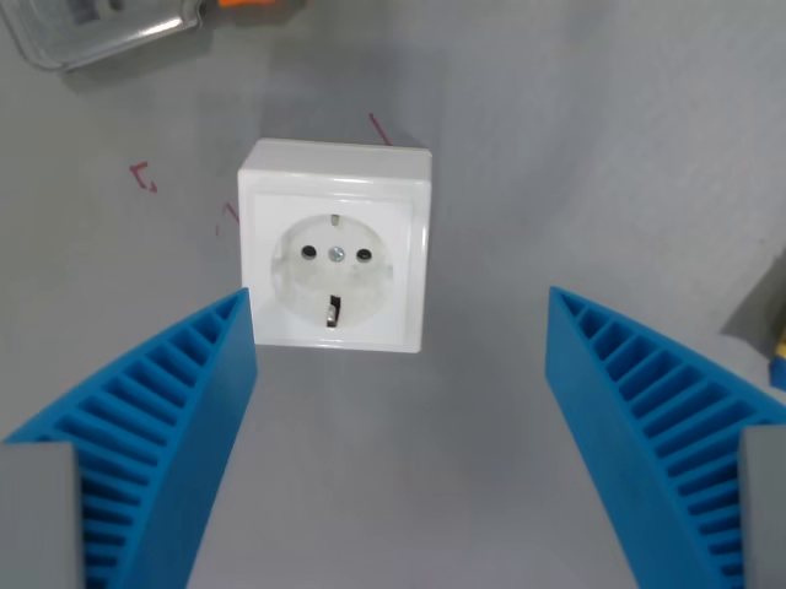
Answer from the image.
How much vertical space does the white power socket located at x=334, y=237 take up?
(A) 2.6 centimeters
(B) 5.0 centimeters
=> B
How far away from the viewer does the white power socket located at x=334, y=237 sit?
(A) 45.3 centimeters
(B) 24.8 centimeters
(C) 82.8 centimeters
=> B
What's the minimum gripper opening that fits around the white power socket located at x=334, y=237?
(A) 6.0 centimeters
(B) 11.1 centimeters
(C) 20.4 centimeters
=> A
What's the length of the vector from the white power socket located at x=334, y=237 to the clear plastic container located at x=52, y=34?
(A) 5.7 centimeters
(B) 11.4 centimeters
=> B
